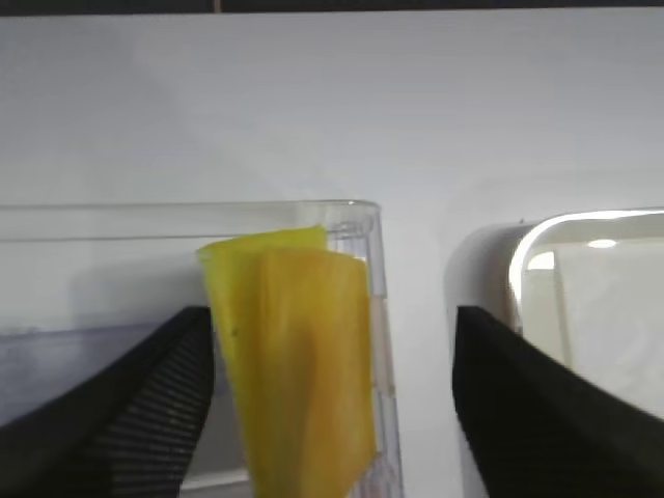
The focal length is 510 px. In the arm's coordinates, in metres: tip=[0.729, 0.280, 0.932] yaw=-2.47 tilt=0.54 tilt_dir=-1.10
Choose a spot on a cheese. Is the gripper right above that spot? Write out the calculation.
Cheese: at (297, 352)
Spot straight below the gripper: (319, 332)
Error right in the picture ~ -0.007 m
Error up in the picture ~ -0.006 m
Picture right, in the arm's axes = (cos(yaw), sin(yaw)) = (cos(-2.47), sin(-2.47)) = (-0.783, -0.622)
Picture up, in the arm's axes = (-sin(yaw), cos(yaw)) = (0.622, -0.783)
Move = error right * picture right + error up * picture up = -0.007 * (-0.783, -0.622) + (-0.006) * (0.622, -0.783) = (0.002, 0.009) m
New position = tip + move = (0.729, 0.280) + (0.002, 0.009) = (0.731, 0.289) m
Distance to move = sqrt(0.002**2 + 0.009**2) = 0.009 m
Lined up (within 0.02 m)? 0.009 < 0.02, so yes
